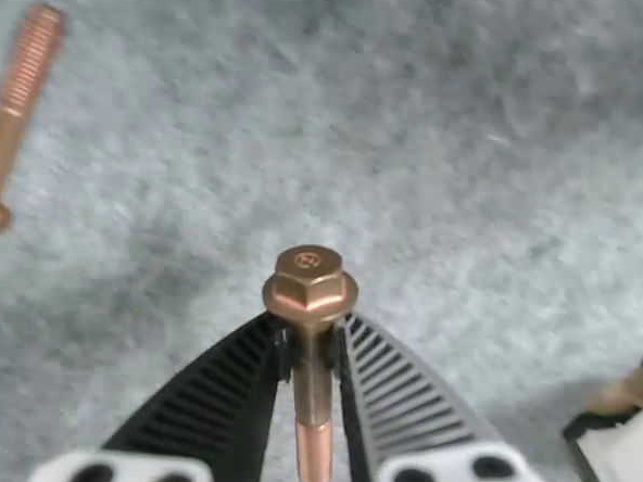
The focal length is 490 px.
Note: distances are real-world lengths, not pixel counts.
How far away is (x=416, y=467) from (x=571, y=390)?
18.8 cm

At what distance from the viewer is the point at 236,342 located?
11.2cm

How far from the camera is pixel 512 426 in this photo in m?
0.24

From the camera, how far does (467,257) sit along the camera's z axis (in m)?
0.18

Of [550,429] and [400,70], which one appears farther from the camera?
[550,429]

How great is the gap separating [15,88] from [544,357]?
220 mm

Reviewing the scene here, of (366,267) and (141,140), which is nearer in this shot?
(141,140)

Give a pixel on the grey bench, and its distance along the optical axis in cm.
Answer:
[494,148], 16.3 cm

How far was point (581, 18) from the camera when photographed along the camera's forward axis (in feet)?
0.48

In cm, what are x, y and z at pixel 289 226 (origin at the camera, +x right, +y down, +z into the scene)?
(-1.1, -0.5, 17.0)

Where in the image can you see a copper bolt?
(313,308)

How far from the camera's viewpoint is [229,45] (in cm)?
14.0

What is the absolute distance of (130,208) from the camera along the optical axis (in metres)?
0.16

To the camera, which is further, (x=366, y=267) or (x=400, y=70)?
(x=366, y=267)

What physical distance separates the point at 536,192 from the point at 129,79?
0.14 meters

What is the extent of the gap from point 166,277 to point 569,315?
0.16 meters

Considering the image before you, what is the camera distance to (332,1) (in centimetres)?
13.7

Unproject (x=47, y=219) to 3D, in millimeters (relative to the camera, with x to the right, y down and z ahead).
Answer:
(-89, -7, 160)

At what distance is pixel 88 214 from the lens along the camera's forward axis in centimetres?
16.1
